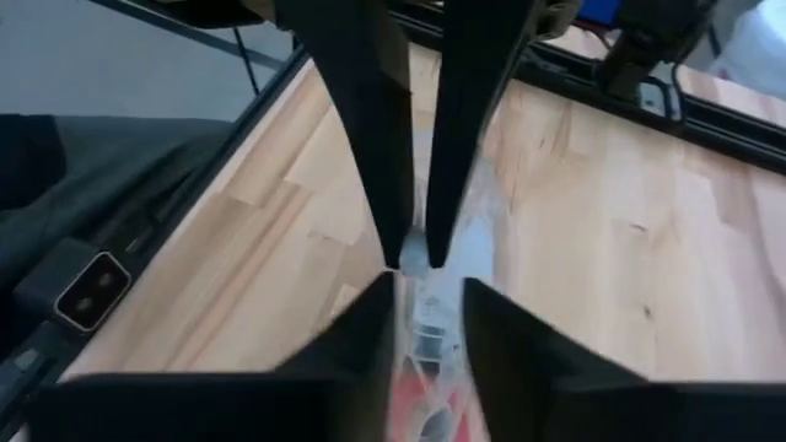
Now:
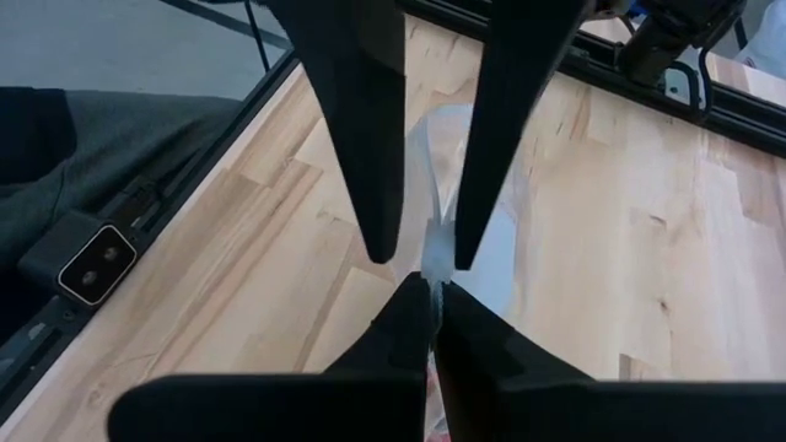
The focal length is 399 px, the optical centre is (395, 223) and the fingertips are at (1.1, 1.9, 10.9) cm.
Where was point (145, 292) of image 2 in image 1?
[141, 316]
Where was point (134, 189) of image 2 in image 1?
[126, 215]
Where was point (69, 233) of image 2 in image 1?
[65, 261]
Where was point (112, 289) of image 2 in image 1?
[107, 314]
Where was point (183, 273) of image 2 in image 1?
[177, 296]
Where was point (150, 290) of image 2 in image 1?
[145, 313]
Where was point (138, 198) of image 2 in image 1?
[131, 223]
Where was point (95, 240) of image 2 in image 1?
[90, 267]
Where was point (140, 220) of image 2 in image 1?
[134, 244]
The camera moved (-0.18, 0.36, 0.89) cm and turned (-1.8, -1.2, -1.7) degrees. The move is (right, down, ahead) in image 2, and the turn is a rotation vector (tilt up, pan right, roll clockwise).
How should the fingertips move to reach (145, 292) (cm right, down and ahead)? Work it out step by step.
Match in image 1: (141, 316)
Lens distortion: small
With the camera's turn undone = (141, 316) rotated by (1.8, 1.2, 1.7) degrees = (152, 294)
Shift in x = 152 - 145 = 7 px, too small to triangulate
Estimated depth: about 27.3 cm
Right of the camera: about -17.3 cm
Down from the camera: about 4.8 cm
Offset = (right, down, depth) - fingertips = (-17.3, 4.8, 27.3) - (1.1, 1.9, 10.9) = (-18.4, 2.9, 16.4) cm
Would closing now pinch that exact spot? no
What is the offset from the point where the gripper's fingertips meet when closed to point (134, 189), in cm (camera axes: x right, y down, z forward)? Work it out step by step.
Match in image 1: (126, 215)
Lens distortion: small
With the camera's turn undone = (126, 215) rotated by (1.8, 1.2, 1.7) degrees = (138, 195)
Shift in y = 195 - 189 = 6 px, too small to triangulate
Estimated depth: about 27.0 cm
Right of the camera: about -17.9 cm
Down from the camera: about -2.3 cm
Offset = (right, down, depth) - fingertips = (-17.9, -2.3, 27.0) - (1.1, 1.9, 10.9) = (-19.0, -4.2, 16.1) cm
Would closing now pinch that exact spot? no
